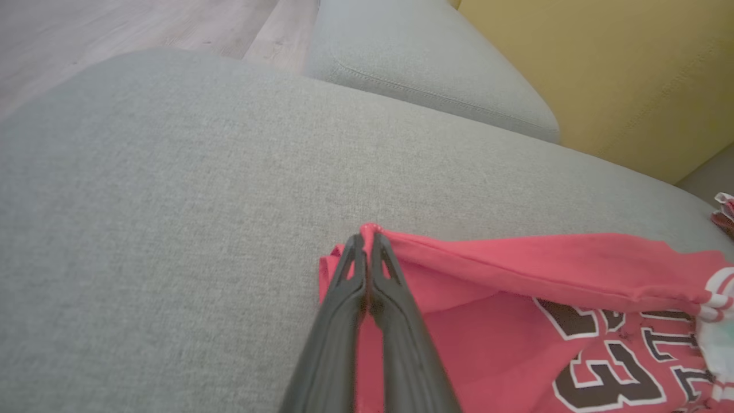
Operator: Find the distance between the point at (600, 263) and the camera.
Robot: ~6.8 in
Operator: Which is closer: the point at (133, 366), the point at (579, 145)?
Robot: the point at (133, 366)
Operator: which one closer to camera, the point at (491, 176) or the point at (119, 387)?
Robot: the point at (119, 387)
